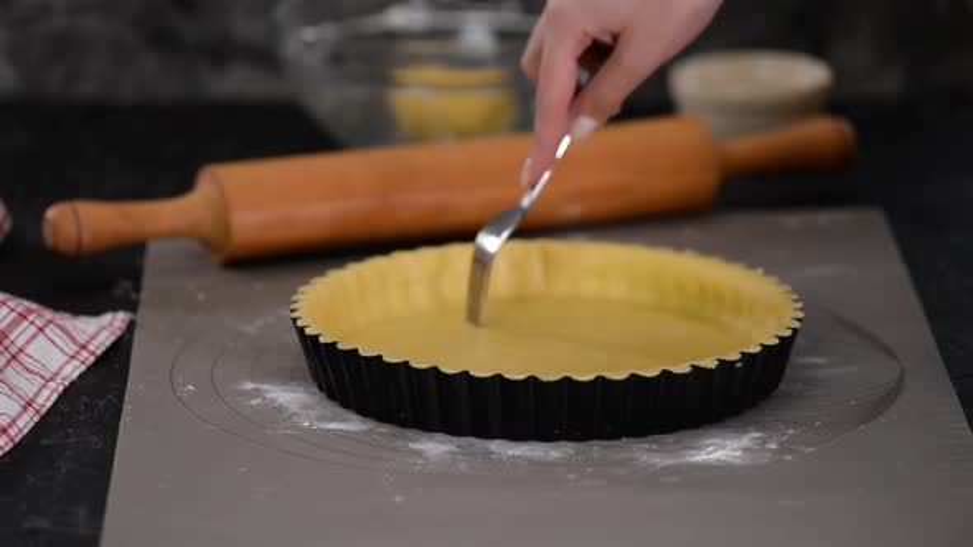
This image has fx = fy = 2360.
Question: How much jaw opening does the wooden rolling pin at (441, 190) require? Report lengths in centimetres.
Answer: About 5 centimeters.

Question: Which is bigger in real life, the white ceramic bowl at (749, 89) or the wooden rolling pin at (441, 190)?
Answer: The wooden rolling pin.

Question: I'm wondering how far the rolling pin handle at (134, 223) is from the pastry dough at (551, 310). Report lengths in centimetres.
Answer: About 24 centimeters.

